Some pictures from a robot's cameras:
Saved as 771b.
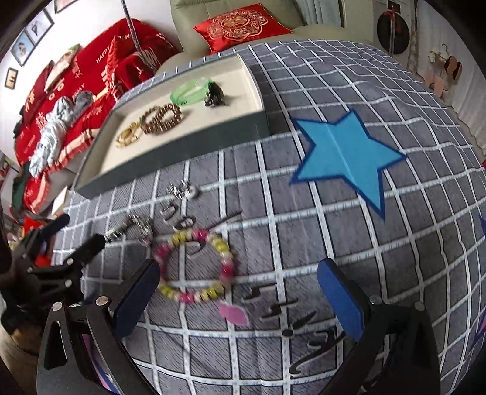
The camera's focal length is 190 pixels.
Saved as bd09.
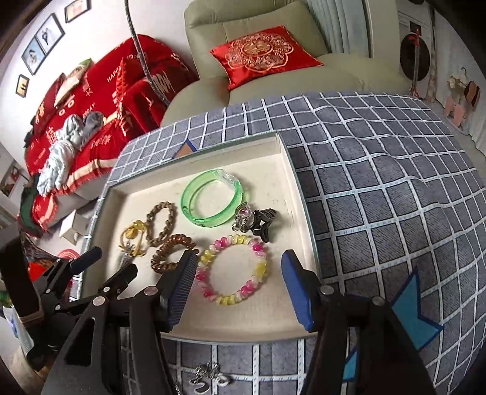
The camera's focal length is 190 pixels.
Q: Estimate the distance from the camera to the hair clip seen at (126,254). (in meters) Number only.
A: 0.211
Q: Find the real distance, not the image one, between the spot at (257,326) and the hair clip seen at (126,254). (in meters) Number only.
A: 0.184
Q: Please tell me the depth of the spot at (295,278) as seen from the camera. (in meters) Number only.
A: 0.089
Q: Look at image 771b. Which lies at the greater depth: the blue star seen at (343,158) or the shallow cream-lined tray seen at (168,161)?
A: shallow cream-lined tray
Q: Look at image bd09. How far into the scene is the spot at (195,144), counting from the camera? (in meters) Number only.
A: 0.302
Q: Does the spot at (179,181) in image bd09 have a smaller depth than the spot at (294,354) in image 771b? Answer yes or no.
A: no
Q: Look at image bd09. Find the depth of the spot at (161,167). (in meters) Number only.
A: 0.245
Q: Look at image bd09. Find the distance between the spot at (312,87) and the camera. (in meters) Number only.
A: 0.475
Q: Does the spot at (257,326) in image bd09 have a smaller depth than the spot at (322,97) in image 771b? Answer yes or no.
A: yes
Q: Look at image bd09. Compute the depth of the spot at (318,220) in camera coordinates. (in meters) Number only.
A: 0.173
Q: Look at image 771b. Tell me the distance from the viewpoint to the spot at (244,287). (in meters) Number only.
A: 0.127
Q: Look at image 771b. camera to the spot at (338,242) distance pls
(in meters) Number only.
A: 0.122
